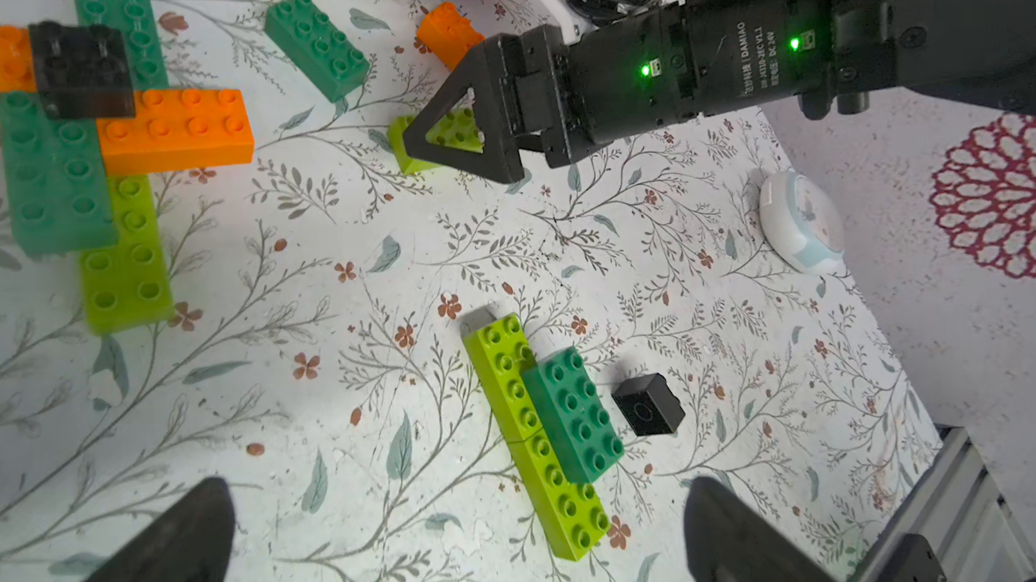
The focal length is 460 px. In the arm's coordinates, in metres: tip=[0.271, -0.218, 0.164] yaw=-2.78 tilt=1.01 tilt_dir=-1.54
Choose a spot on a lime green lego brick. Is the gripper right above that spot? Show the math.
Lime green lego brick: at (569, 508)
Where the gripper would land: (316, 491)
Offset right in the picture ≈ 0.136 m
Offset up in the picture ≈ -0.010 m
Picture right, in the arm's axes = (cos(yaw), sin(yaw)) = (cos(-2.78), sin(-2.78)) = (-0.935, -0.354)
Picture up, in the arm's axes = (-sin(yaw), cos(yaw)) = (0.354, -0.935)
Move = offset right × picture right + offset up × picture up = 0.136 × (-0.935, -0.354) + (-0.010) × (0.354, -0.935) = (-0.131, -0.039) m
Target = tip + move = (0.271, -0.218) + (-0.131, -0.039) = (0.140, -0.257) m
Length of the move = √((-0.131)² + (-0.039)²) = 0.137 m
Lined up (within 0.02 m)? 0.137 ≥ 0.02, so no
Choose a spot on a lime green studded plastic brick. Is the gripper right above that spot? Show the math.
Lime green studded plastic brick: at (126, 283)
Where the gripper would land: (316, 491)
Offset right in the picture ≈ -0.097 m
Offset up in the picture ≈ 0.078 m
Picture right, in the arm's axes = (cos(yaw), sin(yaw)) = (cos(-2.78), sin(-2.78)) = (-0.935, -0.354)
Picture up, in the arm's axes = (-sin(yaw), cos(yaw)) = (0.354, -0.935)
Move = offset right × picture right + offset up × picture up = -0.097 × (-0.935, -0.354) + 0.078 × (0.354, -0.935) = (0.118, -0.039) m
Target = tip + move = (0.271, -0.218) + (0.118, -0.039) = (0.389, -0.257) m
Length of the move = √(0.118² + (-0.039)²) = 0.124 m
Lined up (within 0.02 m)? 0.124 ≥ 0.02, so no
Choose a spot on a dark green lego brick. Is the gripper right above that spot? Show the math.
Dark green lego brick: at (334, 64)
Where the gripper would land: (316, 491)
Offset right in the picture ≈ -0.025 m, after correcting for the viewing angle (in raw pixels, the point is right of the landing spot)
Offset up in the picture ≈ 0.226 m
Picture right, in the arm's axes = (cos(yaw), sin(yaw)) = (cos(-2.78), sin(-2.78)) = (-0.935, -0.354)
Picture up, in the arm's axes = (-sin(yaw), cos(yaw)) = (0.354, -0.935)
Move = offset right × picture right + offset up × picture up = -0.025 × (-0.935, -0.354) + 0.226 × (0.354, -0.935) = (0.103, -0.202) m
Target = tip + move = (0.271, -0.218) + (0.103, -0.202) = (0.374, -0.420) m
Length of the move = √(0.103² + (-0.202)²) = 0.227 m
Lined up (within 0.02 m)? 0.227 ≥ 0.02, so no
